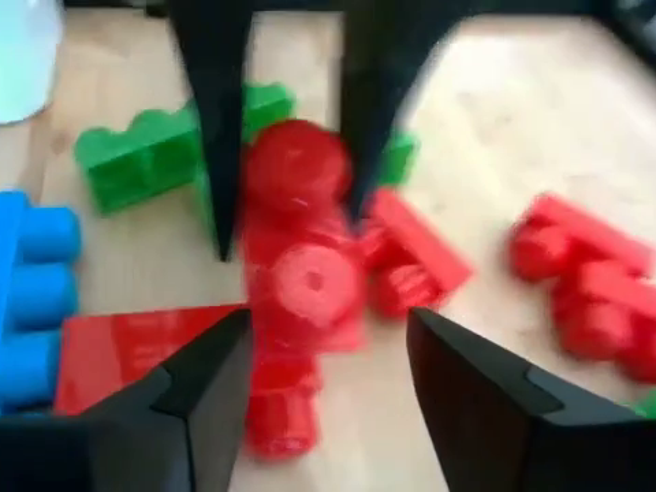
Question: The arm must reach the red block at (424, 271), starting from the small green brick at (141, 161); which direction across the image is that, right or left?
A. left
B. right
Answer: B

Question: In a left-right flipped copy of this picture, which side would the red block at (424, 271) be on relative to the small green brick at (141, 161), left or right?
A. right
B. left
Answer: B

